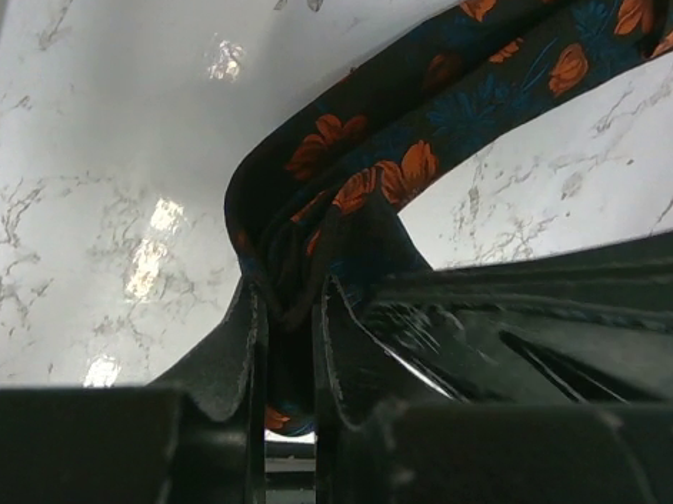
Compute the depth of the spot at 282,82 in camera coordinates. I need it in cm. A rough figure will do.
19 cm
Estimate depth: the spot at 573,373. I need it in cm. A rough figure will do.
13 cm
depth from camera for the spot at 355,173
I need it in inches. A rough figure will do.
7 in
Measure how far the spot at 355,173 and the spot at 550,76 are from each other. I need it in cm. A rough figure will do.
10 cm
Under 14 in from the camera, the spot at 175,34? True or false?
True
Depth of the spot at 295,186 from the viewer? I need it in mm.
173 mm
